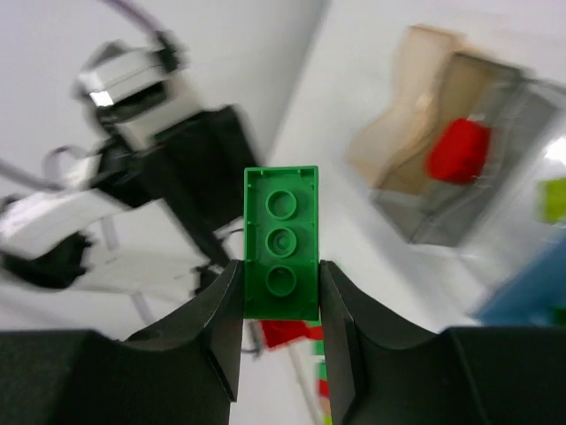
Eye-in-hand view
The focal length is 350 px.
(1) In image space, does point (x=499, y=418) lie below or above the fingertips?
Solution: below
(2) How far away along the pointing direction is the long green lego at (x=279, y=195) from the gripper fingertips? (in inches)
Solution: 0.8 in
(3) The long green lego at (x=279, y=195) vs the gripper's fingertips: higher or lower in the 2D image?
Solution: higher
